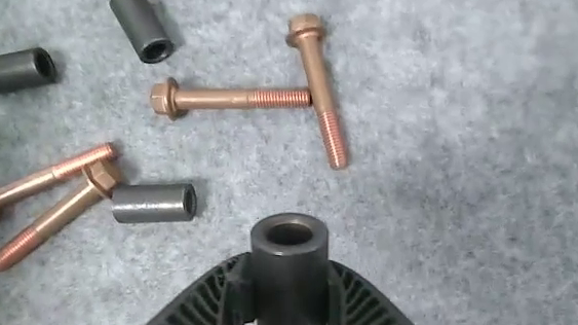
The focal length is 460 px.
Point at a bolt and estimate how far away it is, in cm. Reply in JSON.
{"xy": [306, 29], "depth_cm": 22.1}
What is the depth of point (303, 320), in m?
0.121
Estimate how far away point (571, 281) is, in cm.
20.7
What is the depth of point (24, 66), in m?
0.226
